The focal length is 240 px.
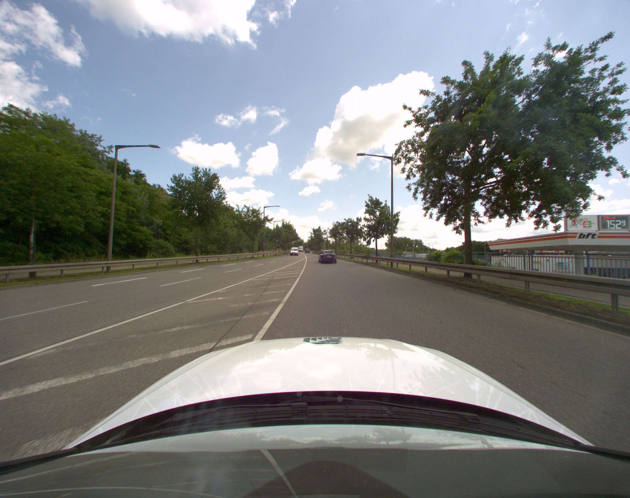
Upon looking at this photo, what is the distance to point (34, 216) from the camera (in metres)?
11.8

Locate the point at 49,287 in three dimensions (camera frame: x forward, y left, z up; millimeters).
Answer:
(10743, 12306, -1785)

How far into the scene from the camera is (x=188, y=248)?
3309 cm

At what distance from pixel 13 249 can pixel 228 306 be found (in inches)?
749

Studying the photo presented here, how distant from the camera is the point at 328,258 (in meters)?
24.7

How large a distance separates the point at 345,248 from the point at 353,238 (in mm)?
21432

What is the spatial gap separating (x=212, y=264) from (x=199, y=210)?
5416 millimetres

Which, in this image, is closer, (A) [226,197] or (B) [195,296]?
(B) [195,296]

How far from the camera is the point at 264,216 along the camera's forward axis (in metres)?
39.7

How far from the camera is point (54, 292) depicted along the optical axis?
9.26m

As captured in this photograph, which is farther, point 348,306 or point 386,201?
point 386,201

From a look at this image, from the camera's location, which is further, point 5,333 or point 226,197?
point 226,197

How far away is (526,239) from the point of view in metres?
18.6

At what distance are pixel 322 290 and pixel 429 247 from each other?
15241mm

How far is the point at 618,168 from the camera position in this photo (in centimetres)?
845

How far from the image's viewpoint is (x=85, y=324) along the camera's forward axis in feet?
16.8

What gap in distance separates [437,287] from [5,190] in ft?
64.2

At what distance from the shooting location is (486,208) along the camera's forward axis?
37.0 ft

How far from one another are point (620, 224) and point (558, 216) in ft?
46.5

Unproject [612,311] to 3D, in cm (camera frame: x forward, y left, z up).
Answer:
(488, -608, -131)

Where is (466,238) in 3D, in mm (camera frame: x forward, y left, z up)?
(10076, -6291, 374)

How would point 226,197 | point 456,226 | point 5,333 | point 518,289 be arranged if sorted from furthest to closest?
point 226,197
point 456,226
point 518,289
point 5,333

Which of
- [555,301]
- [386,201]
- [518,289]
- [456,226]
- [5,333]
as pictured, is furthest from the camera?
[386,201]
